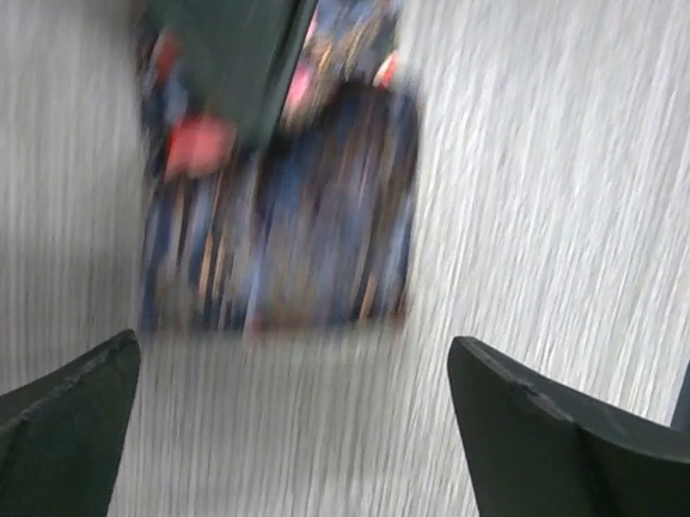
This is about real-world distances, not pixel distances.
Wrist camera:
The distance from point (387, 108) to point (463, 356) is three inches.
From the viewpoint of this photo, point (189, 139) is six inches away.
Of point (463, 356) and point (676, 110), the one nearer the lens is point (463, 356).
From point (676, 110) to point (249, 266) it is six inches.
The estimated distance from point (411, 368) to point (189, 139) is four inches.
In this image, the depth of point (249, 266) is roughly six inches.
Point (387, 108) lies at roughly six inches from the camera.
